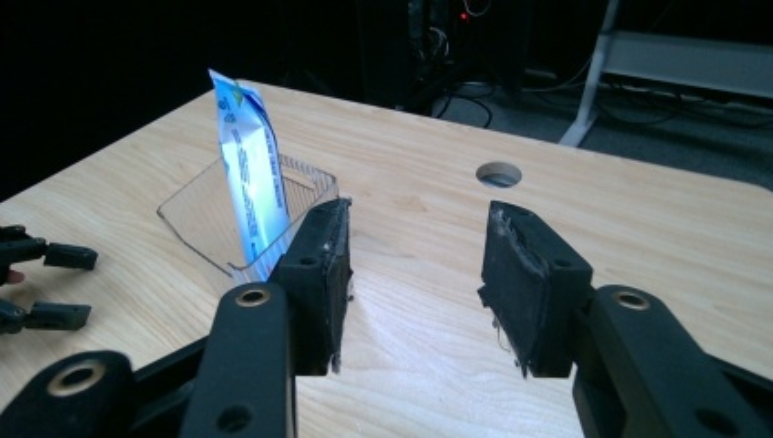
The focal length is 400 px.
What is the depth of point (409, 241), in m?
0.381
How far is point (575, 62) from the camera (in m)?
1.825
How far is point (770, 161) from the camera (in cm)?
136.8
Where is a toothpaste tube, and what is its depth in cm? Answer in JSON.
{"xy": [248, 139], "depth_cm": 29.3}
